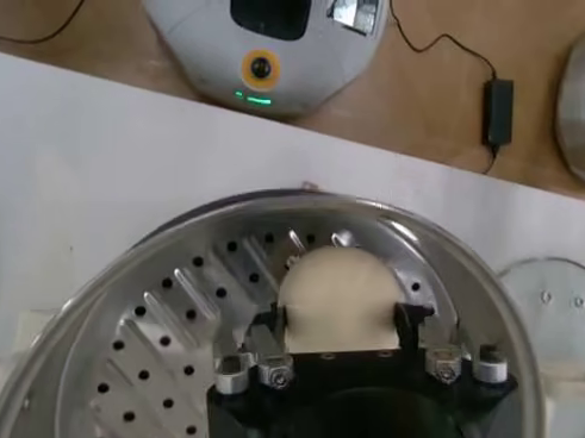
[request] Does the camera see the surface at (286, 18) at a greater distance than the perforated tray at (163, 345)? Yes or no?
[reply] yes
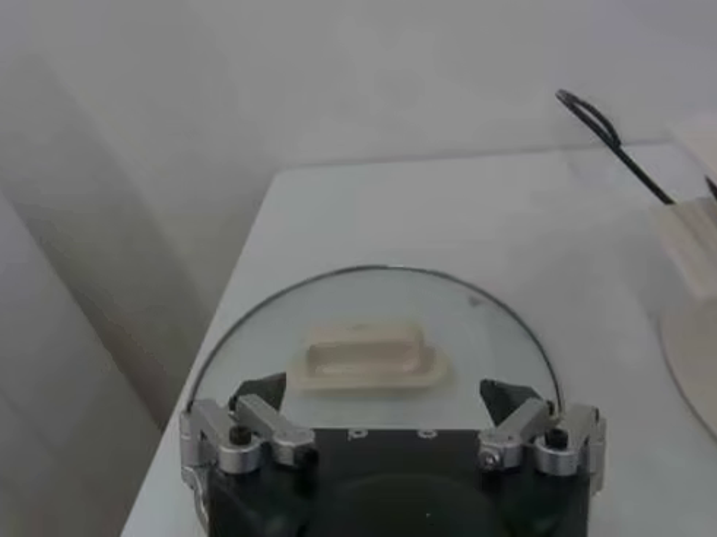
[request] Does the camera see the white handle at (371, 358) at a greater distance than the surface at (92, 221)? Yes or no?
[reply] no
